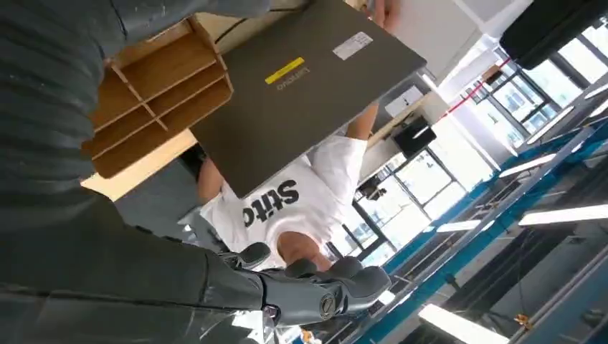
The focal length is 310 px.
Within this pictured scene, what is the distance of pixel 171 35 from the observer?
14.99 inches

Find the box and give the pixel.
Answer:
[158, 94]

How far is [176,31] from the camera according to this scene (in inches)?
15.00

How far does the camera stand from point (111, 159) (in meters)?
0.384

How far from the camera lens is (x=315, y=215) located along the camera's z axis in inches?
39.41

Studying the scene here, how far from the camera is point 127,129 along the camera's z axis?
36.9 centimetres

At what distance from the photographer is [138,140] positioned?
39.2 cm

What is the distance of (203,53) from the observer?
38.2 cm
